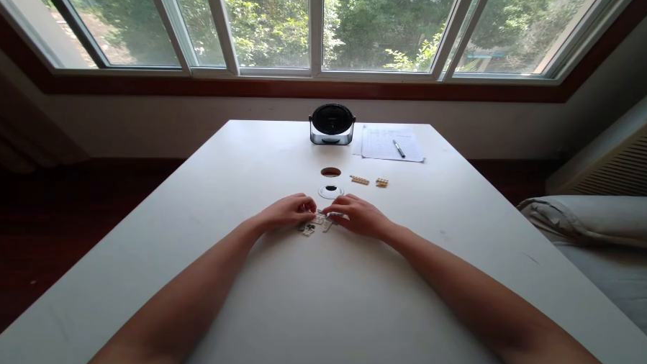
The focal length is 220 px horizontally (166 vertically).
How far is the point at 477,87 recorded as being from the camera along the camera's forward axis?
138.3 centimetres

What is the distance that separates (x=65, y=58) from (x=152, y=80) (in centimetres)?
54.4

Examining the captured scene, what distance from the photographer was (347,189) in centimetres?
61.3

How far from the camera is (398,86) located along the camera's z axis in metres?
1.454

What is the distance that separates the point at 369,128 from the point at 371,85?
2.731ft

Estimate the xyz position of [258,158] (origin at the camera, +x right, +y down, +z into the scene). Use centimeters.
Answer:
(-21.5, -10.6, 73.8)

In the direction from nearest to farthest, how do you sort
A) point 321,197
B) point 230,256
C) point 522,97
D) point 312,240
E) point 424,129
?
point 230,256 < point 312,240 < point 321,197 < point 424,129 < point 522,97

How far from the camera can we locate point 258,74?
1.245m

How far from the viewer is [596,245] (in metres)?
0.927

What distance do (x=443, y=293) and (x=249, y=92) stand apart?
1.711 metres

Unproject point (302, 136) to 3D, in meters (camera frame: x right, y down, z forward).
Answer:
(-0.085, -0.252, 0.904)

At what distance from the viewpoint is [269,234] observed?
0.493m

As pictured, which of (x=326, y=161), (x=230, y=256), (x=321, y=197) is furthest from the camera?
(x=326, y=161)

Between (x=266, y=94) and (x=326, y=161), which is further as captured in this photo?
(x=266, y=94)

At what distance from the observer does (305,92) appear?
1.595 metres

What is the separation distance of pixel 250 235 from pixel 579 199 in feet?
3.957

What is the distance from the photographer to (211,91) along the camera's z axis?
57.36 inches

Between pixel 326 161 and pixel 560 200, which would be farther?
pixel 560 200

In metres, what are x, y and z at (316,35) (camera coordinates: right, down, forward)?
(-0.037, -0.970, 1.019)

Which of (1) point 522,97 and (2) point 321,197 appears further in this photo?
(1) point 522,97

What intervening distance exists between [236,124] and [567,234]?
1.534m

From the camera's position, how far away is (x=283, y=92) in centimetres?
159.2

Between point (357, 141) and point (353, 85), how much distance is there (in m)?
0.970
